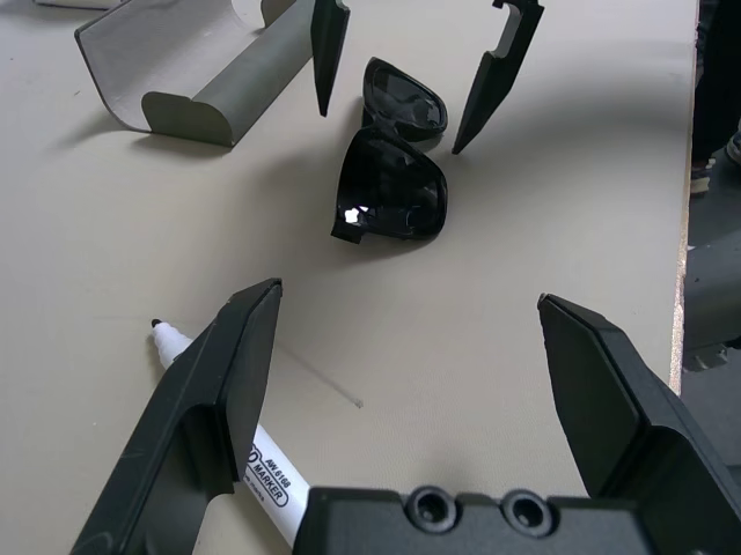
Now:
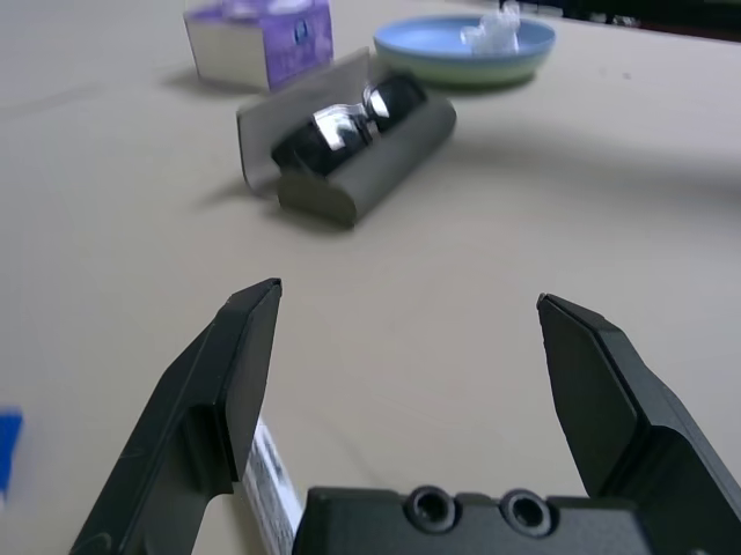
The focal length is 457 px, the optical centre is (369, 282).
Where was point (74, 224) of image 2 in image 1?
out of view
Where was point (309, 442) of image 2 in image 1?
hidden
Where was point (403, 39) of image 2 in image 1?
out of view
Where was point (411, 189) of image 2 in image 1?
[289, 99]
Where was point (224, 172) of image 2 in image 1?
[82, 106]
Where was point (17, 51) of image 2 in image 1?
out of view
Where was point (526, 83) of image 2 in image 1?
out of view
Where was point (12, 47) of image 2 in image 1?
out of view
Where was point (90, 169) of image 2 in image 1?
out of view
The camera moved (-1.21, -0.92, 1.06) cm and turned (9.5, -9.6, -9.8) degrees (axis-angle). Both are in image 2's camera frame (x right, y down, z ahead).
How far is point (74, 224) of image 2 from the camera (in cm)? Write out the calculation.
Same point in image 1: out of view, so can't triangulate
Depth by eye ≈ 27.2 cm
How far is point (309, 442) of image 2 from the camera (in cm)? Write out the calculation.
Same point in image 1: hidden, so can't triangulate
Depth by eye ≈ 16.4 cm
